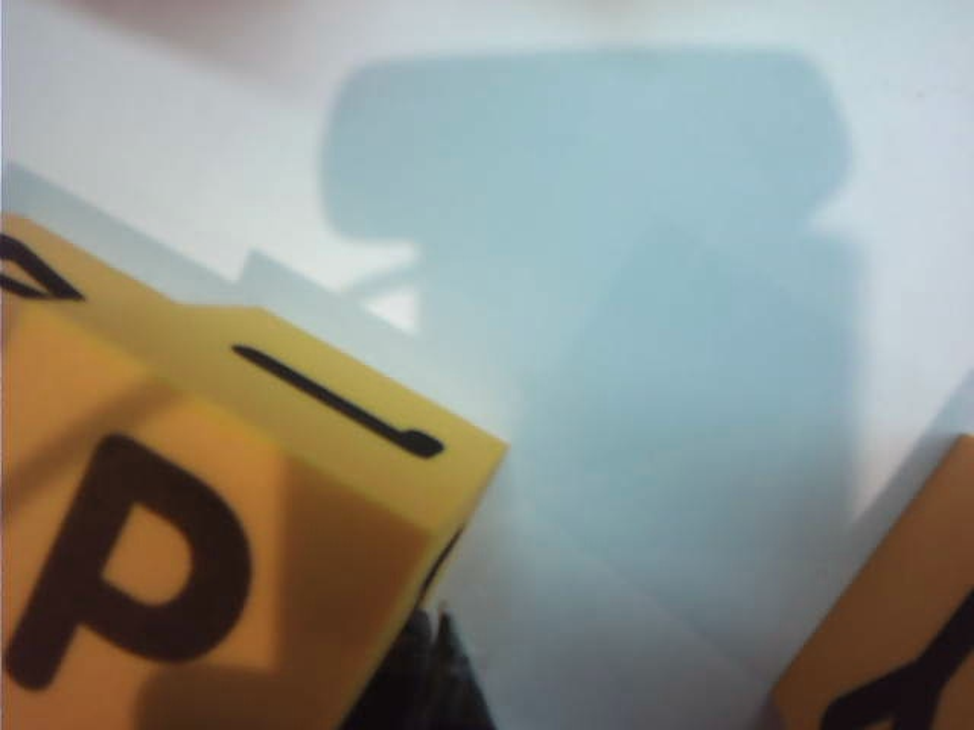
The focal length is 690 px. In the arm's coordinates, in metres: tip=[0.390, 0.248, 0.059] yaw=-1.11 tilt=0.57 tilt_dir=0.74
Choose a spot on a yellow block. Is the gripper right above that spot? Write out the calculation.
Yellow block: at (888, 662)
Going straight down, the gripper lands at: (469, 578)
Gap right in the image ≈ 0.059 m
Gap up in the image ≈ 0.001 m
Image right, in the arm's axes = (cos(yaw), sin(yaw)) = (cos(-1.11), sin(-1.11)) = (0.445, -0.896)
Image up, in the arm's axes = (-sin(yaw), cos(yaw)) = (0.896, 0.445)
Move = gap right × image right + gap up × image up = 0.059 × (0.445, -0.896) + 0.001 × (0.896, 0.445) = (0.027, -0.052) m
New position = tip + move = (0.390, 0.248) + (0.027, -0.052) = (0.417, 0.196) m
Length of the move = √(0.027² + (-0.052)²) = 0.059 m
Lined up (within 0.02 m)? 0.059 ≥ 0.02, so no
